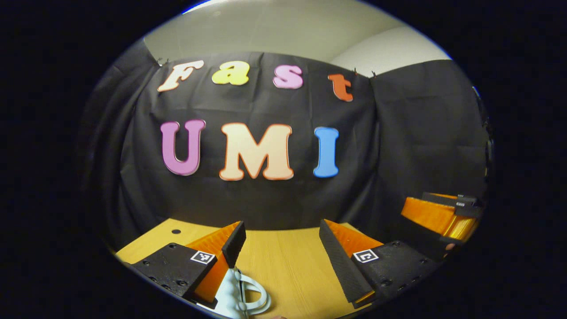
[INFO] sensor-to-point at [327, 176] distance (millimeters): 720
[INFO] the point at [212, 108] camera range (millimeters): 580
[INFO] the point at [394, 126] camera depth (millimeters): 685
